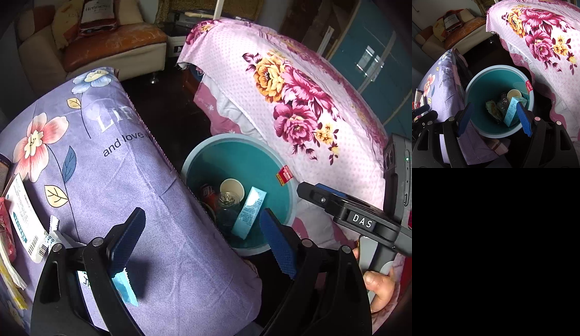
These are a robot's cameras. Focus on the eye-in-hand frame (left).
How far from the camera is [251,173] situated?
15.39 inches

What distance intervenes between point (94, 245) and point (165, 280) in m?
0.110

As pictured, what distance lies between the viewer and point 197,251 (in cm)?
15.8

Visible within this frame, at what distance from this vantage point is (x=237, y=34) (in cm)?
37.5

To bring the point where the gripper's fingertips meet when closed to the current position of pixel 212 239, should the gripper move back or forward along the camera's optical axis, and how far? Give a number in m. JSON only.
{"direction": "forward", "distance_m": 0.046}

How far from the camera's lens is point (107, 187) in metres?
0.172

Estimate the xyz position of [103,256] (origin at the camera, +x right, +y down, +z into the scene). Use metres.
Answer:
(-0.050, 0.044, 0.059)

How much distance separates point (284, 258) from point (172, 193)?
5.65 inches

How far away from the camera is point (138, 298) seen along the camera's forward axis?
0.120 metres

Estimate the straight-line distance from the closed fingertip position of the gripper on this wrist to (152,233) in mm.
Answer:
71

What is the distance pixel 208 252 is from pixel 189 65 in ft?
2.192

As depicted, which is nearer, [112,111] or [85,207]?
[85,207]

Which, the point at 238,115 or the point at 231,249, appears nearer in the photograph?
the point at 231,249

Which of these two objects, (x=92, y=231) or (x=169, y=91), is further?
(x=169, y=91)

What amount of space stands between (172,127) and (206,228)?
31.09 inches

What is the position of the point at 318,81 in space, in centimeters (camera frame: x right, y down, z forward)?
(38.1, -27.9, 35.1)

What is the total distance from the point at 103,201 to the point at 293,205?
32.1cm

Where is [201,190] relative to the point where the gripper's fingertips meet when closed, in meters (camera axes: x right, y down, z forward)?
(0.000, 0.028, 0.329)

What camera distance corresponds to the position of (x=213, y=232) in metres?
0.199

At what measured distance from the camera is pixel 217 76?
0.471m

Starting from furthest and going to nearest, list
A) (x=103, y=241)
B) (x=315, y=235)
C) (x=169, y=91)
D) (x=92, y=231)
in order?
(x=169, y=91) → (x=315, y=235) → (x=92, y=231) → (x=103, y=241)

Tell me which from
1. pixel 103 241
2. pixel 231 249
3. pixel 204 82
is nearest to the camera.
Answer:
pixel 103 241

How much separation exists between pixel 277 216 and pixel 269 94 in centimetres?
30.2

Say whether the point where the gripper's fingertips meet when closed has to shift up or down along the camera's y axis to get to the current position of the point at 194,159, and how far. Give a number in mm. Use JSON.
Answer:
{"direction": "up", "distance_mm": 51}

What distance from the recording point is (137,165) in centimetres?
19.0

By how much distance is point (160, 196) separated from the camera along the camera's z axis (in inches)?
6.99

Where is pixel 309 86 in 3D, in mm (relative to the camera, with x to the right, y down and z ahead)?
(266, -200, 286)
